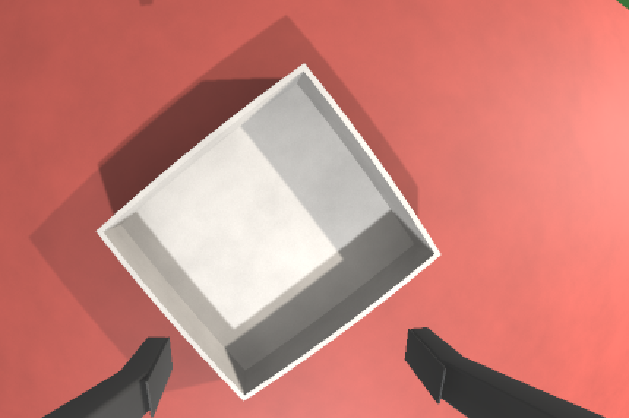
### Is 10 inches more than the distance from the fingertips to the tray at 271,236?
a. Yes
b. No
a

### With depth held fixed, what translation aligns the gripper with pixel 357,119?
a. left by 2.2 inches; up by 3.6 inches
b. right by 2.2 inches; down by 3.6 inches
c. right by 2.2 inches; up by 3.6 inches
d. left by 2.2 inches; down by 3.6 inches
c

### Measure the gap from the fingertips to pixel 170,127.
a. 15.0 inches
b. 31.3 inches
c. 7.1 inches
c

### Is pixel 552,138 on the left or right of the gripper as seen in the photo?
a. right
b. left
a

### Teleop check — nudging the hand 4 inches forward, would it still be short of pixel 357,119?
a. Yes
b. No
a

